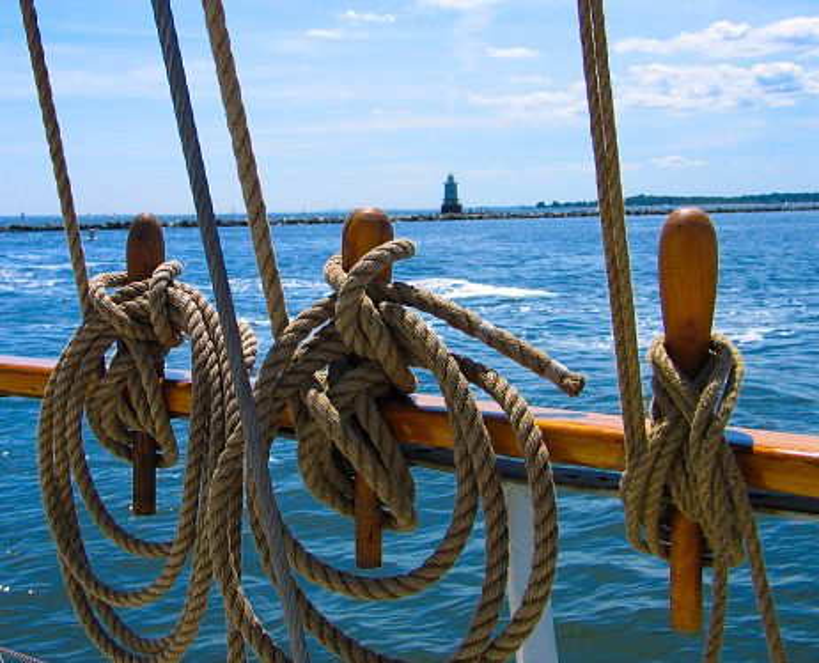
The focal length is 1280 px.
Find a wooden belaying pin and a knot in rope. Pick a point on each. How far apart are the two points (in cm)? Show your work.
Wooden belaying pin: pixel (690, 360), depth ≈ 126.4 cm
Knot in rope: pixel (690, 452), depth ≈ 121.4 cm
Gap across the image ≈ 8.7 cm
Depth gap = 126.4 − 121.4 = 5.0 cm
Distance = √(gap across the image² + depth gap²) = √(8.7² + 5.0²) = 10.0 cm
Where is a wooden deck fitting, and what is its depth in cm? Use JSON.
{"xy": [353, 250], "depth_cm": 138.0}
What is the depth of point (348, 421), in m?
1.341
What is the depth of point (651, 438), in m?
1.235
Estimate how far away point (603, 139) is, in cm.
123.9
